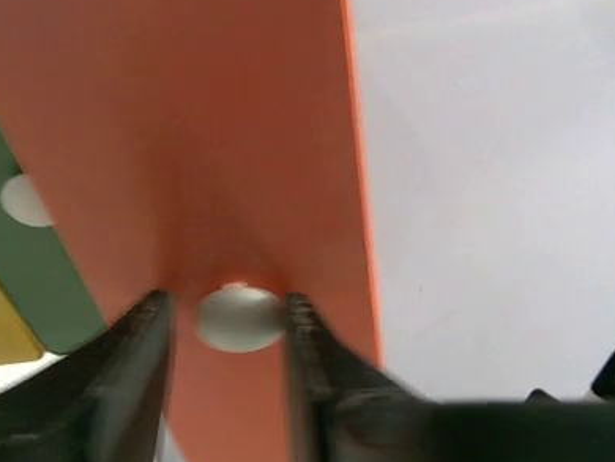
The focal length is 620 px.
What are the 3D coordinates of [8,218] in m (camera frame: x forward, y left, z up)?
(0.214, 0.108, 0.005)

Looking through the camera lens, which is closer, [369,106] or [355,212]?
[355,212]

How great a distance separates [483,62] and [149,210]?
0.501 meters

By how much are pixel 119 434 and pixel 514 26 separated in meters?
0.558

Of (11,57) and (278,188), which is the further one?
(278,188)

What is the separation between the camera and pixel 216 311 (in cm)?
15.0

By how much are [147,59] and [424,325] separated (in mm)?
559

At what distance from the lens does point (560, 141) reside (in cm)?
59.0

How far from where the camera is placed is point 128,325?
4.81 inches

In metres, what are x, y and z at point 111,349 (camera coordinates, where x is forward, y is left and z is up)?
(0.107, 0.035, -0.021)

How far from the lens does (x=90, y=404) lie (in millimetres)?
84

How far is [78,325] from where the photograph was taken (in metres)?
0.260

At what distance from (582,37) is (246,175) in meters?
0.530

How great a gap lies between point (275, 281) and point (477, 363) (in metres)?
0.540

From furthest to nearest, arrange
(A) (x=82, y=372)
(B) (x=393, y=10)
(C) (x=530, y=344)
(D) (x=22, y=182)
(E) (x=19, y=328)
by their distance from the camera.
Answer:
(C) (x=530, y=344) → (B) (x=393, y=10) → (E) (x=19, y=328) → (D) (x=22, y=182) → (A) (x=82, y=372)

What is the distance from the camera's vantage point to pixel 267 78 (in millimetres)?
115

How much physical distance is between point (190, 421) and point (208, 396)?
15 millimetres

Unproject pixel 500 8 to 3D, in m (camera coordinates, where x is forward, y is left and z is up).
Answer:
(0.563, -0.169, 0.196)

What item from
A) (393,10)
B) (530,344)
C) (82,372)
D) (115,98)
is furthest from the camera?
(530,344)

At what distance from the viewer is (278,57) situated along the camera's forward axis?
0.113 metres

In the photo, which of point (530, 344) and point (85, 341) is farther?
point (530, 344)

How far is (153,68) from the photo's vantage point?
0.114 meters

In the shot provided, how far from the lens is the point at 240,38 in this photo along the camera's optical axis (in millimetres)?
110
